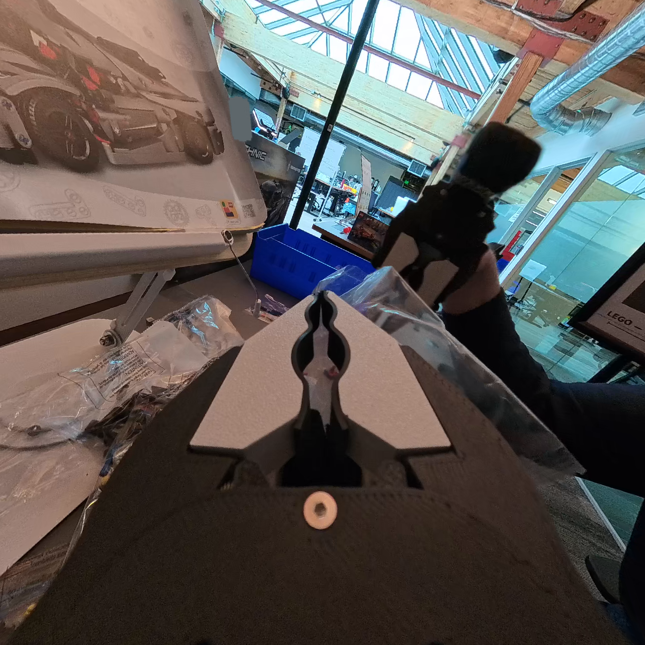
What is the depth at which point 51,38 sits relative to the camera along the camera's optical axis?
0.143 m

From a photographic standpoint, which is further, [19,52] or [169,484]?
[19,52]

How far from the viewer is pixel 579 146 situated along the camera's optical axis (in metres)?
3.671

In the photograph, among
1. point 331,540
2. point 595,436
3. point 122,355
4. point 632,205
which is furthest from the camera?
point 632,205

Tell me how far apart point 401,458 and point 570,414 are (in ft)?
1.469

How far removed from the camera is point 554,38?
287.7 centimetres

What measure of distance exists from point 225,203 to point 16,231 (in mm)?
150

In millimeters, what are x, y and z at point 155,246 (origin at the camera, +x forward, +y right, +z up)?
(167, -103, 47)

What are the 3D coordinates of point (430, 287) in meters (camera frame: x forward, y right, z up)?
(0.255, 0.102, 0.033)

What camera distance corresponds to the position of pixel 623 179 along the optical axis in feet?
10.402

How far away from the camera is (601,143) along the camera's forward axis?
3.275 metres

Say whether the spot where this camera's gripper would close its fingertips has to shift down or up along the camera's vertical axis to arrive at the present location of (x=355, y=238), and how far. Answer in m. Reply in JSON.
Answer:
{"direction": "up", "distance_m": 0.544}

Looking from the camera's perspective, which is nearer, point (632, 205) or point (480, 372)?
point (480, 372)

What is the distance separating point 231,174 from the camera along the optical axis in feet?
0.835

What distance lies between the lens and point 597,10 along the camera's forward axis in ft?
8.646

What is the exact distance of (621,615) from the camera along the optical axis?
316mm

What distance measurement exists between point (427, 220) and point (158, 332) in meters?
0.313

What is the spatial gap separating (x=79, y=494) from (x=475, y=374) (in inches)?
10.58

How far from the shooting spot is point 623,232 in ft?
9.880

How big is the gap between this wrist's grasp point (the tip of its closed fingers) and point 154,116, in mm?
185

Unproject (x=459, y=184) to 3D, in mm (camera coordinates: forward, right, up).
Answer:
(249, 126, 127)

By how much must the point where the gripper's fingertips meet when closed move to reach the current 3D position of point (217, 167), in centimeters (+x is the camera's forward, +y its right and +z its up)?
(9.2, -9.4, 12.5)

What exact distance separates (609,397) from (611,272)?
3991 millimetres

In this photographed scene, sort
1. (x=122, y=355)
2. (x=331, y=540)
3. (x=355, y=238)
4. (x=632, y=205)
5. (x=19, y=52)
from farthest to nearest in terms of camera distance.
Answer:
(x=632, y=205) > (x=355, y=238) > (x=122, y=355) > (x=19, y=52) > (x=331, y=540)

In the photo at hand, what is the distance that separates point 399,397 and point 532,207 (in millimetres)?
5668

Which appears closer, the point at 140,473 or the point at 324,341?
the point at 140,473

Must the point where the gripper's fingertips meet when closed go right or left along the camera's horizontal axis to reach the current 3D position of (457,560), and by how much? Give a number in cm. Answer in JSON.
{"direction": "right", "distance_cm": 2.1}
